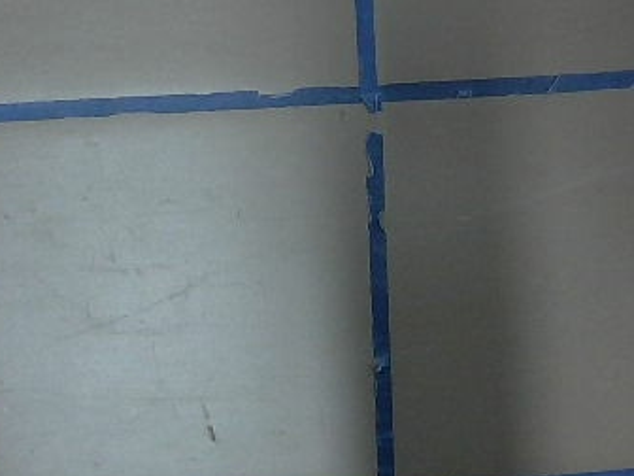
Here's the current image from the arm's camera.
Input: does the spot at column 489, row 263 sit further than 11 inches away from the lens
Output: yes
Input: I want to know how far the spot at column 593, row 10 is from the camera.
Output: 19.0 inches
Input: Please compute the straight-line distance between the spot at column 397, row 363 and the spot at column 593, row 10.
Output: 9.0 inches
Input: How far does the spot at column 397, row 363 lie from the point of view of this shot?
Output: 20.6 inches
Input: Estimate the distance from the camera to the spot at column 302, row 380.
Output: 20.6 inches
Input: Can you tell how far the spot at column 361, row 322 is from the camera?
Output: 20.4 inches
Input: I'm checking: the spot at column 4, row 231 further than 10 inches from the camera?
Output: yes
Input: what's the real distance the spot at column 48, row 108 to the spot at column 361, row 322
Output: 8.4 inches
